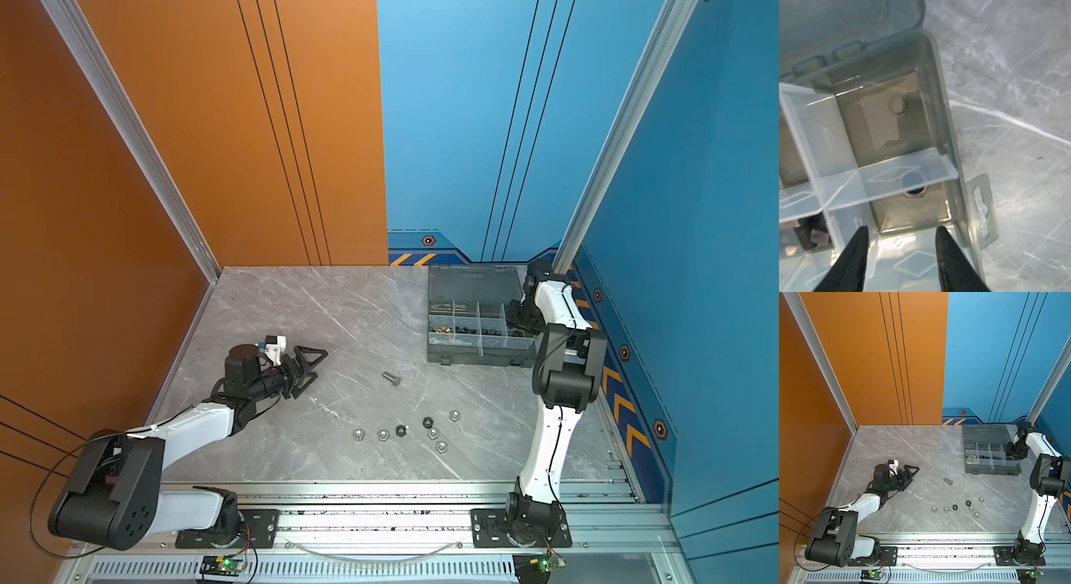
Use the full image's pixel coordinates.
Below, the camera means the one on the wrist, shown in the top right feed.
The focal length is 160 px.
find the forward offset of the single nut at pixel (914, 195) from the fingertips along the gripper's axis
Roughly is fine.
4cm.
